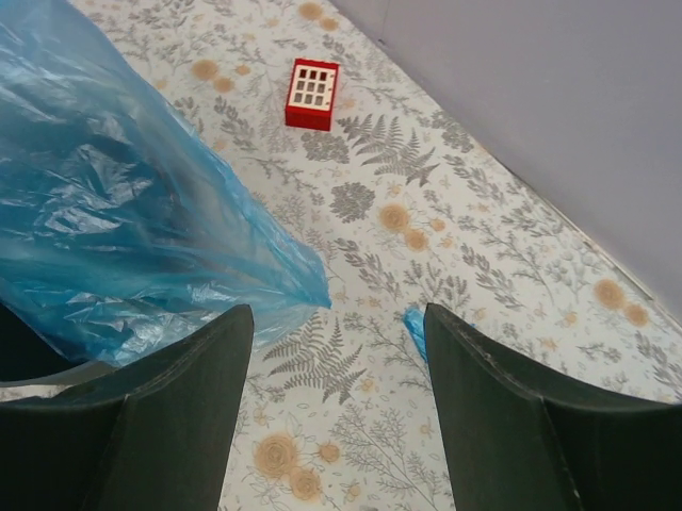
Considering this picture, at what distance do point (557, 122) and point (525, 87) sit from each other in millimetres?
58

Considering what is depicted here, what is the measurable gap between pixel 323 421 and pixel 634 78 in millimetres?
476

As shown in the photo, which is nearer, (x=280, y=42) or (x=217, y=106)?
(x=217, y=106)

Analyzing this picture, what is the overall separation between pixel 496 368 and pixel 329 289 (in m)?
0.422

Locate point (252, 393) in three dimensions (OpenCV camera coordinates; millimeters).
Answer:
(-98, 146, 458)

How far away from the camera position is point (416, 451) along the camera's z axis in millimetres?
449

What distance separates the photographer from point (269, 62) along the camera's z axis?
2.061ft

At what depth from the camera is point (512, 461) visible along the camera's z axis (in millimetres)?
74

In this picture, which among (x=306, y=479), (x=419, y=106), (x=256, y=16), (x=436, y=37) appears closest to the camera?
(x=306, y=479)

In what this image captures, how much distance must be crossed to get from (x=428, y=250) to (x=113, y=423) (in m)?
0.497

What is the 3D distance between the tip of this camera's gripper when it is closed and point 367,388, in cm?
34.5

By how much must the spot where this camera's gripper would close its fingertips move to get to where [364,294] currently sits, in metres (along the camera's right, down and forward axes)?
(0.030, 0.022, 0.359)

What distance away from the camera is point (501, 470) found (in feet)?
0.259

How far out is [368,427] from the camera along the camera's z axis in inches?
17.88

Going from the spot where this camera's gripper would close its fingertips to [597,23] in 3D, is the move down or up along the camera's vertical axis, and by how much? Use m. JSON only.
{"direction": "up", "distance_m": 0.254}

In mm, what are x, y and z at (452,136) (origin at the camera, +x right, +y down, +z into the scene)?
(160, -178, 603)

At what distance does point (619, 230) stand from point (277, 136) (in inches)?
18.34

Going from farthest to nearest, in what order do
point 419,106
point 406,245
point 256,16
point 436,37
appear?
point 256,16 > point 419,106 > point 436,37 > point 406,245

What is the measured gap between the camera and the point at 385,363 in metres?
0.480

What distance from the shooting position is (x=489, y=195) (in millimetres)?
572

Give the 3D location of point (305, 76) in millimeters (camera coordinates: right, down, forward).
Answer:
(-50, -257, 581)

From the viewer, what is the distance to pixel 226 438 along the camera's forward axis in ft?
0.389

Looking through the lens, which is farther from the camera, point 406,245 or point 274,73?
point 274,73

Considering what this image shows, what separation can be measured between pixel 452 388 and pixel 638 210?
19.91 inches

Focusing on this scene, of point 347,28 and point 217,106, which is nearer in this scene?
point 217,106

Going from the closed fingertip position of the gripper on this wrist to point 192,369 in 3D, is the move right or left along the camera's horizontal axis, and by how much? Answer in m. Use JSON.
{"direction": "left", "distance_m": 0.031}

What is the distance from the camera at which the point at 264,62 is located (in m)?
0.628
